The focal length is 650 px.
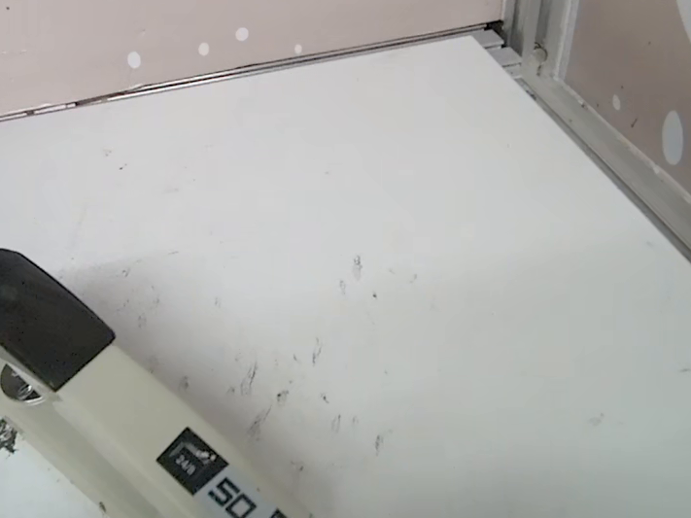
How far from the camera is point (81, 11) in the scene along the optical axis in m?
0.42

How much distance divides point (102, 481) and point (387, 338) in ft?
0.39

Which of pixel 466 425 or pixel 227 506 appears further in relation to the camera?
pixel 466 425

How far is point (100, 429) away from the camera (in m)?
0.18

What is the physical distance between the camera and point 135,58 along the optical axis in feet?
1.48

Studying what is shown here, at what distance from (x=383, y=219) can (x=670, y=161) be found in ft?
0.66

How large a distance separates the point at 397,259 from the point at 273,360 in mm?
76

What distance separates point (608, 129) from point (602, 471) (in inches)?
11.38

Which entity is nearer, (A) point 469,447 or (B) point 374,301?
(A) point 469,447

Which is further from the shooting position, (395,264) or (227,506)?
(395,264)

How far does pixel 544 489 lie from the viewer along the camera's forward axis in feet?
0.73

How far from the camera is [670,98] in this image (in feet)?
1.32

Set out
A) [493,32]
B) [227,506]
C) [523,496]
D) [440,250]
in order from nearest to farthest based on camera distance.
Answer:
1. [227,506]
2. [523,496]
3. [440,250]
4. [493,32]

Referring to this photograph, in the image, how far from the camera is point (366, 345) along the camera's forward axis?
26.6 cm

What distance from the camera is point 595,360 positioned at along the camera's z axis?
10.22 inches

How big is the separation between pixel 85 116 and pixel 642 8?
0.35m

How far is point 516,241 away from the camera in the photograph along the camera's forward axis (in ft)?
1.01

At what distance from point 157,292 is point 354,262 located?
0.294 ft

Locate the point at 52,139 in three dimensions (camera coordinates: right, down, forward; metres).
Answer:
(-0.180, -0.069, 0.383)

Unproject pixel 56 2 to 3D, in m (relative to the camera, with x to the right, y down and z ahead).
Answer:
(-0.194, -0.161, 0.416)

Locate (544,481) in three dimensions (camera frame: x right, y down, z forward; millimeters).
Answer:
(64, 68, 225)

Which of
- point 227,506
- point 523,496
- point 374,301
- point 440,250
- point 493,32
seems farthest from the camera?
point 493,32

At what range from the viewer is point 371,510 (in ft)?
0.71
